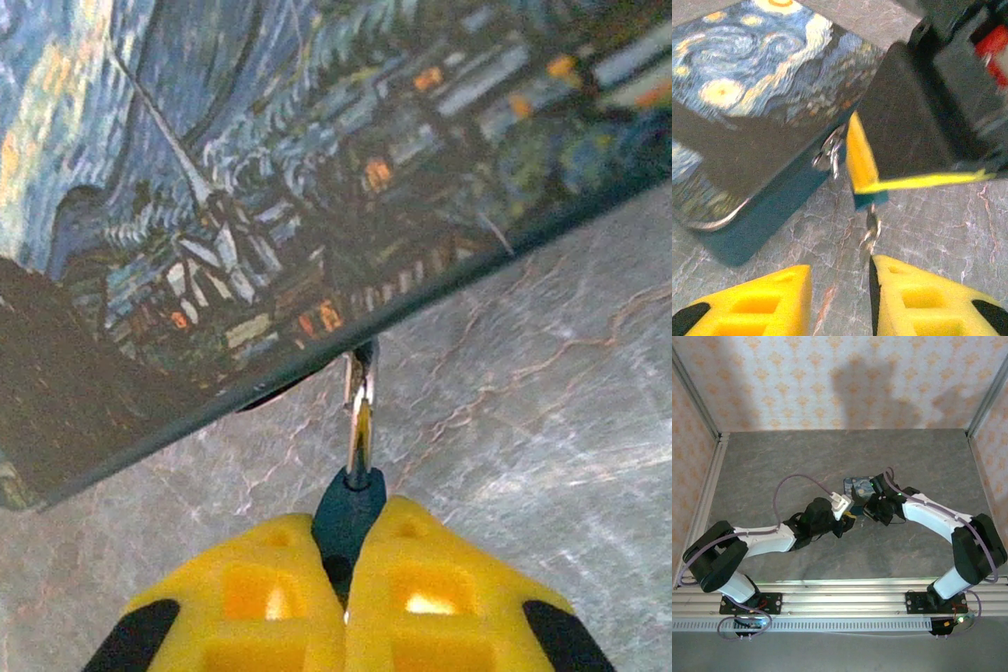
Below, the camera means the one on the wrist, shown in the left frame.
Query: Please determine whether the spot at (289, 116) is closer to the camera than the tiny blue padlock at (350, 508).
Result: yes
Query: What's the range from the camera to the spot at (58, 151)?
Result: 7.9 centimetres, roughly.
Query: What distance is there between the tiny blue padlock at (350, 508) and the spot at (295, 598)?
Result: approx 2.3 centimetres
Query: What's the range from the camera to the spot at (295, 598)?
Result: About 7.0 centimetres from the camera.
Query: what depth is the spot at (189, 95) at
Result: Roughly 6.5 centimetres from the viewpoint.
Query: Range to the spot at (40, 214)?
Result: 8.5 centimetres.
